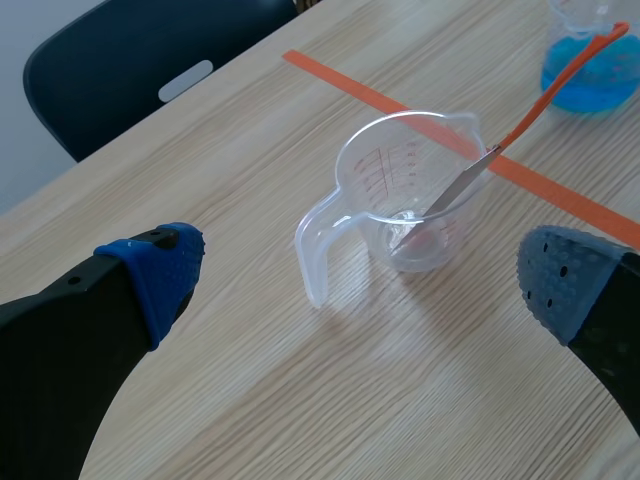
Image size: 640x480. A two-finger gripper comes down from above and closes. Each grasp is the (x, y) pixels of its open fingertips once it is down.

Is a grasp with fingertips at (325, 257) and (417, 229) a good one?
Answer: No

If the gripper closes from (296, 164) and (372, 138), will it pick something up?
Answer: No

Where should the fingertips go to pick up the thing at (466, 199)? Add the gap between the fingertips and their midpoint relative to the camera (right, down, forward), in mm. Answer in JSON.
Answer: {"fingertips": [[410, 198], [438, 276]], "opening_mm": 62, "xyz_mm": [63, -8, 249]}

